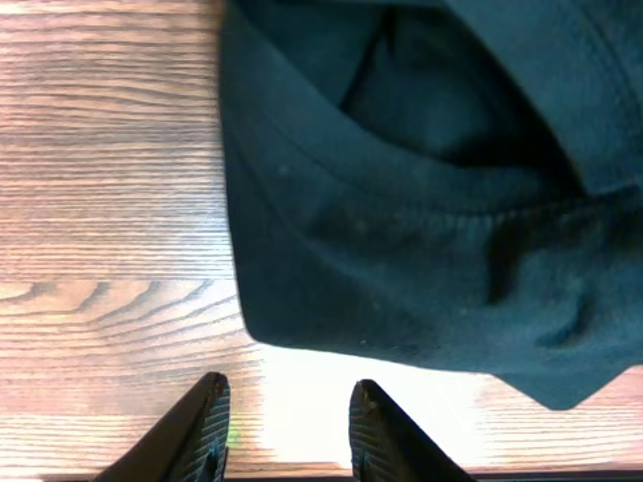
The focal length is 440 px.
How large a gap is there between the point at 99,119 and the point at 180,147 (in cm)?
3.8

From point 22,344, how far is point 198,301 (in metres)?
0.12

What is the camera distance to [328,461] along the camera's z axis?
350mm

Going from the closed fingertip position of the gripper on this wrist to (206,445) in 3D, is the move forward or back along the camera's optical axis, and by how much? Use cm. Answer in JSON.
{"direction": "back", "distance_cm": 1.8}

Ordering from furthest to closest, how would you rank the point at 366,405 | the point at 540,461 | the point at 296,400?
the point at 540,461
the point at 296,400
the point at 366,405

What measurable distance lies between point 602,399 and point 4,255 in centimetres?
40.7

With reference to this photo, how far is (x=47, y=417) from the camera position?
303mm

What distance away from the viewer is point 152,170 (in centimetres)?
21.1

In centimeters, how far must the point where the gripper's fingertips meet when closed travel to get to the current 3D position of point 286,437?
26.4

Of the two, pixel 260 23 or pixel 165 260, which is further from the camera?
pixel 165 260

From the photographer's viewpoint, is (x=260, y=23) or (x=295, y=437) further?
(x=295, y=437)

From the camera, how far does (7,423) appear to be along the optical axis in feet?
1.00

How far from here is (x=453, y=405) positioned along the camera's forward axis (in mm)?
320

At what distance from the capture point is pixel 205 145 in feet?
0.68

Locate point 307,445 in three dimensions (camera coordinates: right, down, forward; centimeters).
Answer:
(-1.1, 15.9, 33.8)

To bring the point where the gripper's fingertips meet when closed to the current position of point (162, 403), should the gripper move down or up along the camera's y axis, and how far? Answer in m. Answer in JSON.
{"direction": "down", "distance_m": 0.082}

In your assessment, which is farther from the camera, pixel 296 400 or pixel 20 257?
pixel 296 400

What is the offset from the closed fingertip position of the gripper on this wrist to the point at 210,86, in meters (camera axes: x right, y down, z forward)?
(-0.043, -0.103, 0.098)

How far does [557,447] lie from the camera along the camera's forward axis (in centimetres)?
35.7

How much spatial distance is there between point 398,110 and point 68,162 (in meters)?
0.16

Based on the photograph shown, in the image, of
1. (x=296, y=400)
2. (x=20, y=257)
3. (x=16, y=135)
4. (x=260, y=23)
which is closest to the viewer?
(x=260, y=23)

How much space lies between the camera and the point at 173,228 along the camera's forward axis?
9.02 inches

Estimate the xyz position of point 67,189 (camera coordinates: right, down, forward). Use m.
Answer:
(-0.130, -0.026, 0.213)

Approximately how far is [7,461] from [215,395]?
37.0 centimetres

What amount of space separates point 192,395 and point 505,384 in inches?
11.33

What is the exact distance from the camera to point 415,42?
17.7 cm

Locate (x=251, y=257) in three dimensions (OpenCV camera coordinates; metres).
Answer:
(-0.032, 0.008, 0.196)
